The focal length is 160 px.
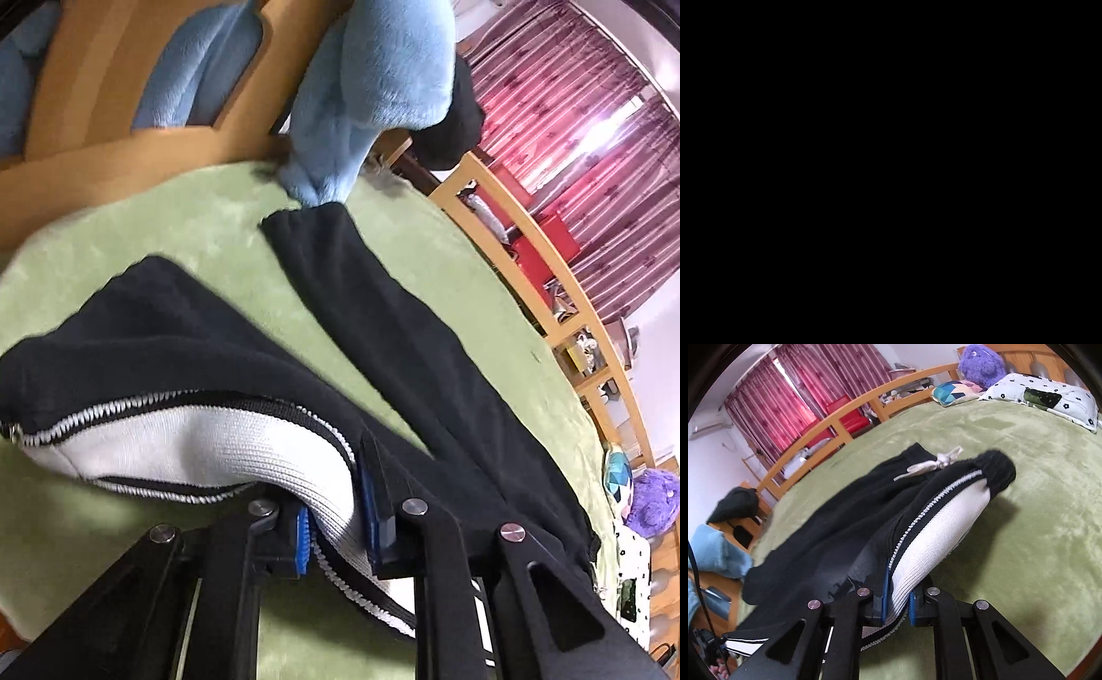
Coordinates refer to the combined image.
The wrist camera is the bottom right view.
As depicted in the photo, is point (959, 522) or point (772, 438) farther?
point (772, 438)

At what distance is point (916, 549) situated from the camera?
0.094 meters

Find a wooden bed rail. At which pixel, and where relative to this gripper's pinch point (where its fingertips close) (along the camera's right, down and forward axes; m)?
(833,424), offset (-0.402, -0.629, 0.672)

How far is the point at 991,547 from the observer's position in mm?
170

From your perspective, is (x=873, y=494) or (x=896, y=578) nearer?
(x=896, y=578)

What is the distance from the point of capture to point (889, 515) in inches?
10.11

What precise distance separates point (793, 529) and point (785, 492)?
66.0 cm

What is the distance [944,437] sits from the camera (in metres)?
0.418

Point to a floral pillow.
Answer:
(1050,397)

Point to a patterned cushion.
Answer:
(951, 392)

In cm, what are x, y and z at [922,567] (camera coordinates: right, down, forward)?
(1.4, 2.8, 9.0)

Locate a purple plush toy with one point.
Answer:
[980, 364]

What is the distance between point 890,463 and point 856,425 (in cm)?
150.6

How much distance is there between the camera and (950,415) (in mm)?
542

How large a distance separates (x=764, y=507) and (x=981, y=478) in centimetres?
139.8

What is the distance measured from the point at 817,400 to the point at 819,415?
235 millimetres

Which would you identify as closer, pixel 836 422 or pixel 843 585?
pixel 843 585

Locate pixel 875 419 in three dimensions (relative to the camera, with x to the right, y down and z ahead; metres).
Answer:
(-0.256, -1.116, 1.508)

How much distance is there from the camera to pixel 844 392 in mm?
1559

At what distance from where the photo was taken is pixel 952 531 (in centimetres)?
9.7

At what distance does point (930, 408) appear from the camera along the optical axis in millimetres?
739
